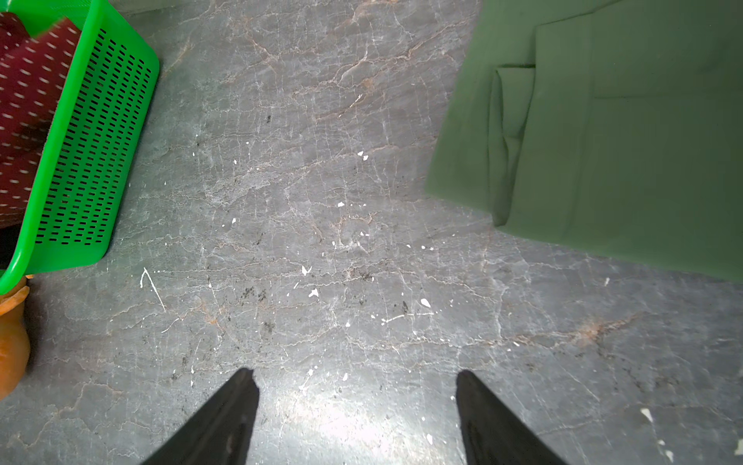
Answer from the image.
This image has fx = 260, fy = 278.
1. In this picture, the green basket at <114, 68> is left of the gripper or right?
Left
2. Looking down the gripper's axis, how far ahead of the tips is the green basket at <114, 68>? No need to be exact.
304 mm
3. Up or down relative to the camera picture to get the arm pointing at the green basket at <114, 68>?
Up
